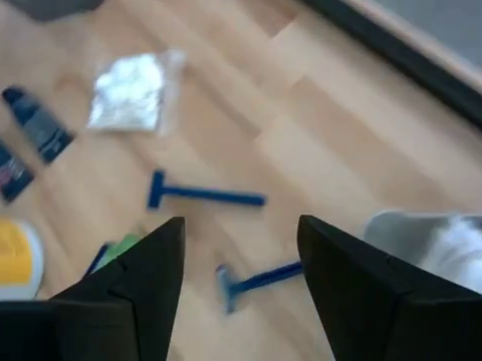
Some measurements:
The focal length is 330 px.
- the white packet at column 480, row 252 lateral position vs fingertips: right by 15.0 cm
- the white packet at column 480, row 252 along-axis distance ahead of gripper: 7.3 cm
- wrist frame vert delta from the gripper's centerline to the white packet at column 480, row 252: down by 5.6 cm
